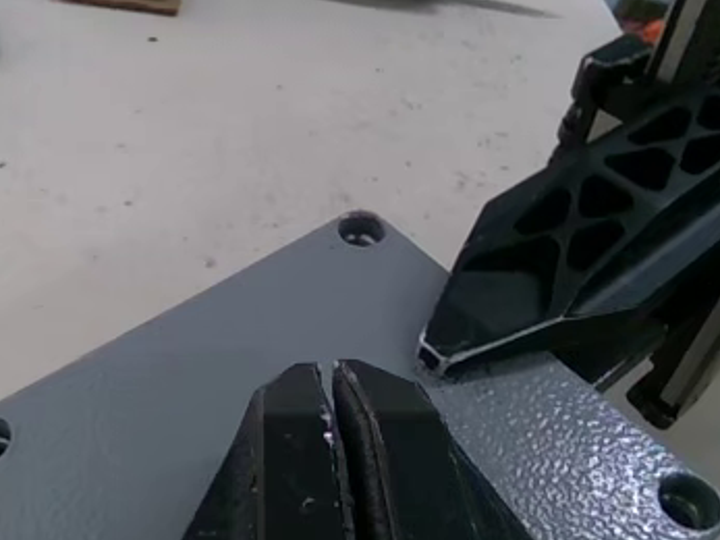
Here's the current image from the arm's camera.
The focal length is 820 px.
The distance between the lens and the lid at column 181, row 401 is 11.2 cm.
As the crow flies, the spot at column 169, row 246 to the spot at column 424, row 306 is 9.9 cm.
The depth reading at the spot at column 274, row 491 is 7.0 cm.
